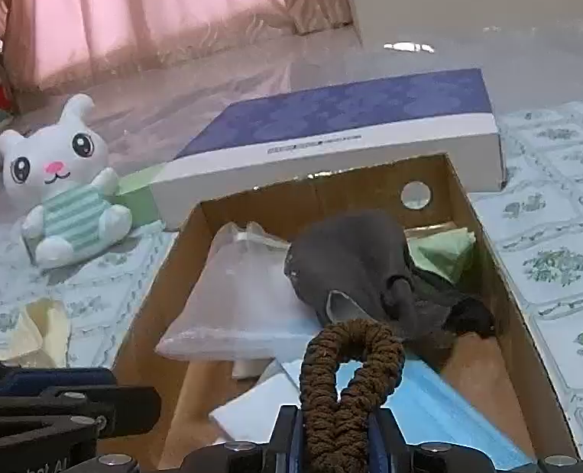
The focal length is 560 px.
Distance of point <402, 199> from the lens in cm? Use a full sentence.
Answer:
The distance from the camera to point <402, 199> is 47.1 centimeters.
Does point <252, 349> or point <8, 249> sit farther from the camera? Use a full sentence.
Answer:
Between point <252, 349> and point <8, 249>, the one lying at greater depth is point <8, 249>.
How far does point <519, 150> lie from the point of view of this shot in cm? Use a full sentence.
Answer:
Point <519, 150> has a depth from the camera of 56.0 centimeters.
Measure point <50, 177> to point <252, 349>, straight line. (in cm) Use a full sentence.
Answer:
The distance separating point <50, 177> and point <252, 349> is roughly 36.8 centimeters.
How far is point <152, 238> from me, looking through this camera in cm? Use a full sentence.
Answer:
In this image, the depth of point <152, 238> is roughly 61.0 centimeters.
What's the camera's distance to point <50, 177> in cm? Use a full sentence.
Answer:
The z-distance from the camera to point <50, 177> is 56.9 centimeters.
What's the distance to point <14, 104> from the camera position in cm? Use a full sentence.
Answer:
The distance from the camera to point <14, 104> is 211.2 centimeters.
